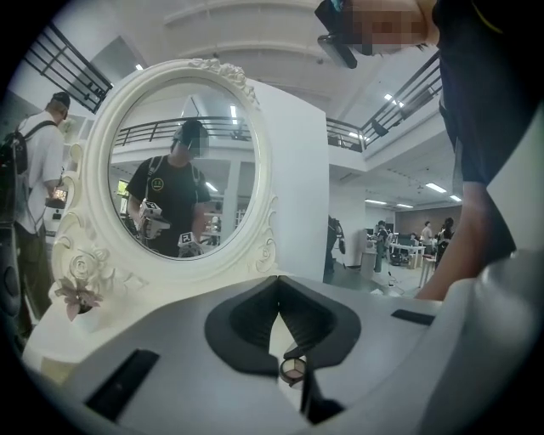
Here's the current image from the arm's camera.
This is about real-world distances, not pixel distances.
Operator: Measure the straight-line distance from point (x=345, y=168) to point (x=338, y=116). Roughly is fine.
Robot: 2.2 m.
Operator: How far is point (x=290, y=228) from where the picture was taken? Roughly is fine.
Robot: 0.8 m.
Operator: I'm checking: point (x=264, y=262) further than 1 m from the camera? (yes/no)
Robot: No.
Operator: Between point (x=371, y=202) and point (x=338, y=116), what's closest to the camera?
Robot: Point (x=338, y=116).
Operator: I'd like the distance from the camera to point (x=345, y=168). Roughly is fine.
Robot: 2.7 m.
